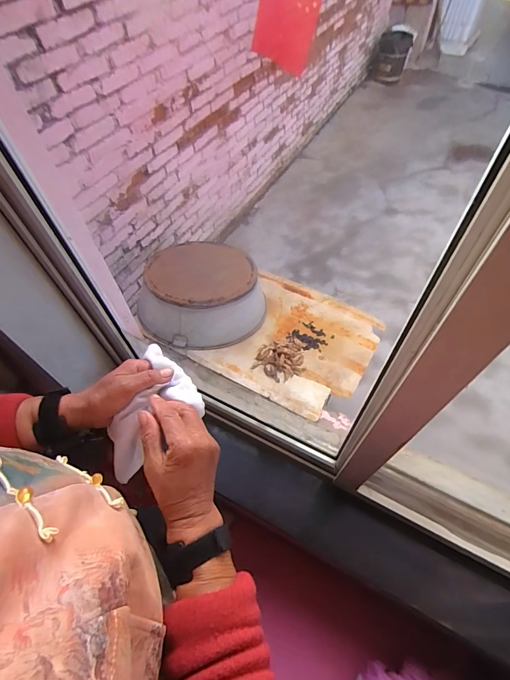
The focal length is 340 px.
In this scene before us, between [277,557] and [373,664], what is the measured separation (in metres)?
0.332

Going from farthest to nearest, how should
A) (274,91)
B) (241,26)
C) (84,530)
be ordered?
(274,91), (241,26), (84,530)

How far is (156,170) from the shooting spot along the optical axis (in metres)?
1.614

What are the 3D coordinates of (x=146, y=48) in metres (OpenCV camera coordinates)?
(-0.411, -1.107, 1.298)

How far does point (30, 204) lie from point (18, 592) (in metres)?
0.627

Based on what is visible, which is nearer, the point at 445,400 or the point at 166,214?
the point at 445,400

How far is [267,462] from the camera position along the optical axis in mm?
943

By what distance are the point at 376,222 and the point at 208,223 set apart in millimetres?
1255

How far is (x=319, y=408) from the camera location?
1018mm

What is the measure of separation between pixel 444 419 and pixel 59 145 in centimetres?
200.7

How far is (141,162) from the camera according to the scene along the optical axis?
1522 mm

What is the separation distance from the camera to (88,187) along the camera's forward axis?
131.4 cm

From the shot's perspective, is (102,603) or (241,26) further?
(241,26)

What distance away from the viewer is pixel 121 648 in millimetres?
196

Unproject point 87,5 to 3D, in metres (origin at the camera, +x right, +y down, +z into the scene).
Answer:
(-0.517, -1.031, 1.053)

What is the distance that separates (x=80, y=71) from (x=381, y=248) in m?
1.883

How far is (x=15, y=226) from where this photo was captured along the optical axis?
640 millimetres

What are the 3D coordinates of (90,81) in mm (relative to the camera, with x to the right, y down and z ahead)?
(-559, -876, 1159)

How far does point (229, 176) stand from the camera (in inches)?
86.44

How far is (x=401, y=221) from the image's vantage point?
250.2 cm

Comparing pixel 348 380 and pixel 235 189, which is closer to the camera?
pixel 348 380

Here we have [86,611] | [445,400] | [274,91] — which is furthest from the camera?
[274,91]

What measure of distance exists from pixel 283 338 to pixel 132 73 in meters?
1.153
